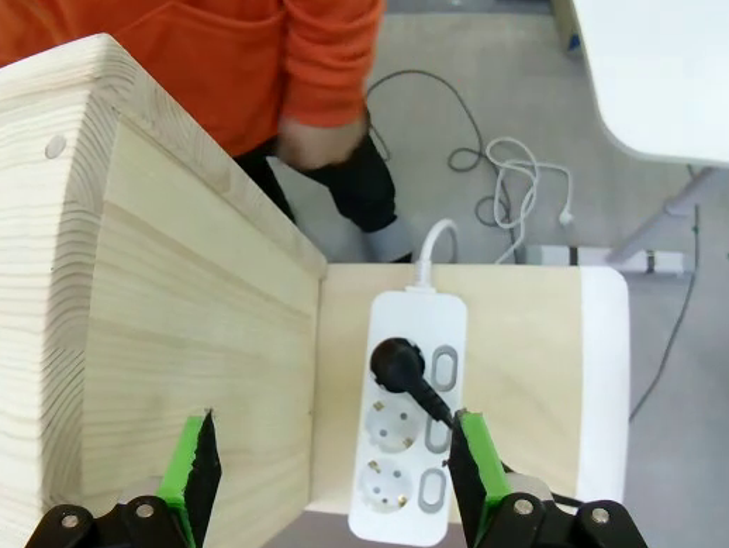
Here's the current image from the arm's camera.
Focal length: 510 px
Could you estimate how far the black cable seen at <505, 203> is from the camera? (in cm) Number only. 131.4
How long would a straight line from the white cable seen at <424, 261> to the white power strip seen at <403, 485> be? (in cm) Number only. 16.4
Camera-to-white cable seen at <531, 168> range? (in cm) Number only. 131.6
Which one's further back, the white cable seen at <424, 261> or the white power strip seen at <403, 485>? white cable
